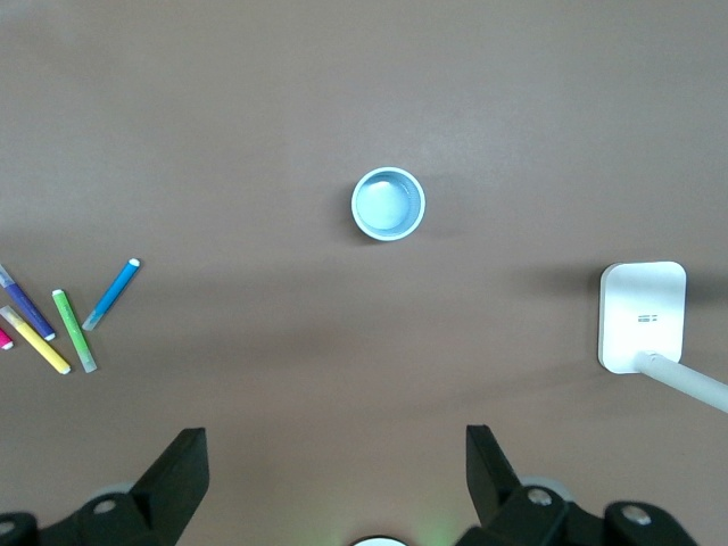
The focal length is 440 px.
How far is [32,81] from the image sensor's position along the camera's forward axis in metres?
0.613

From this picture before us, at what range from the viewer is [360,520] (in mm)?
718

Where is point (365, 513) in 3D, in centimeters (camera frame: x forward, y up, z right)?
(71.6, -39.1, -0.2)

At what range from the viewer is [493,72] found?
1.986 ft

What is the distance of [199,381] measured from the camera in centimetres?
68.2

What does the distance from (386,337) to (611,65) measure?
0.497 metres

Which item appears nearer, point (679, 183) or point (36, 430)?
point (679, 183)

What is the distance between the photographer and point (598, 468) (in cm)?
69.9

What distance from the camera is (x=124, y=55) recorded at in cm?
60.6

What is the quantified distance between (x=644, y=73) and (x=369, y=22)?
38.7 centimetres

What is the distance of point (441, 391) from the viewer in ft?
2.234

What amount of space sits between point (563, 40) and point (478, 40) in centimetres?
11.7

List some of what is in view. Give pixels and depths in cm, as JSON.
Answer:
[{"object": "blue cup", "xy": [389, 205], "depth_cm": 62.9}]

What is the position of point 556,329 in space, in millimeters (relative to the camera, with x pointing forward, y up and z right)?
(664, -82, 287)

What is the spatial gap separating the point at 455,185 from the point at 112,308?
0.545m

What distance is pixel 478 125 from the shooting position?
0.617m

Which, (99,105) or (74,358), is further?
(74,358)

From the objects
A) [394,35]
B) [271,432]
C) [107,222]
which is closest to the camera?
[394,35]
